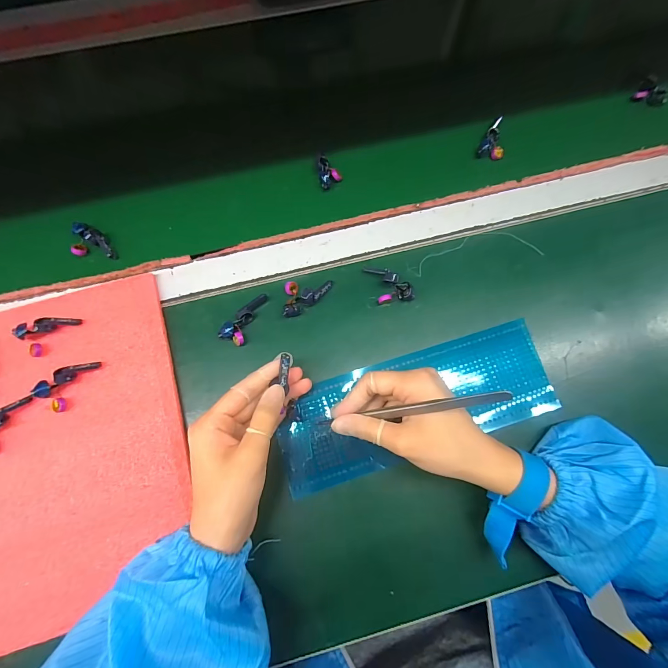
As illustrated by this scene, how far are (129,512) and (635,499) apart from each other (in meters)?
0.354

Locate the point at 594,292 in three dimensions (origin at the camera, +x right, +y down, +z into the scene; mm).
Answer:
(254, -41, 339)

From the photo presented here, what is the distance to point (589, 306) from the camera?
33.6cm

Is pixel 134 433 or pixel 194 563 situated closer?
pixel 194 563

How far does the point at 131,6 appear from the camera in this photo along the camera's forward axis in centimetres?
43.0

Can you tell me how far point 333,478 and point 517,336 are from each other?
209 millimetres

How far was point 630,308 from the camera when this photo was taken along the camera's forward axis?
33.4cm

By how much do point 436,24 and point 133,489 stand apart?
3.821 feet

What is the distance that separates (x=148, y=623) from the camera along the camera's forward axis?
0.693 feet

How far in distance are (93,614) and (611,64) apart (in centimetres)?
141.7

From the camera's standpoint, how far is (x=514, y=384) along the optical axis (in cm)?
31.0

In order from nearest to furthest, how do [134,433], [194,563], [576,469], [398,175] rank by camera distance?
[194,563], [576,469], [134,433], [398,175]

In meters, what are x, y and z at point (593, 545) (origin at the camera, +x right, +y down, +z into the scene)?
(0.166, 0.135, 0.222)

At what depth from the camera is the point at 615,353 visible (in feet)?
1.035

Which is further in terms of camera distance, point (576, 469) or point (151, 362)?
point (151, 362)

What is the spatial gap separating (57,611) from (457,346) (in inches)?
14.78

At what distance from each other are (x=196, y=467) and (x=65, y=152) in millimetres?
1133

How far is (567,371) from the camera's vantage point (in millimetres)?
314

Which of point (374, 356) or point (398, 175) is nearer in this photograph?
point (374, 356)

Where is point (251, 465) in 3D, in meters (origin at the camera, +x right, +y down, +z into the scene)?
(-0.055, 0.087, 0.228)

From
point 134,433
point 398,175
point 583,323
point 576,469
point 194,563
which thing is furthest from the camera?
point 398,175

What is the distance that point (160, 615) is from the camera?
210mm

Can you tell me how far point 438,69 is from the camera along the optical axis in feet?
3.137
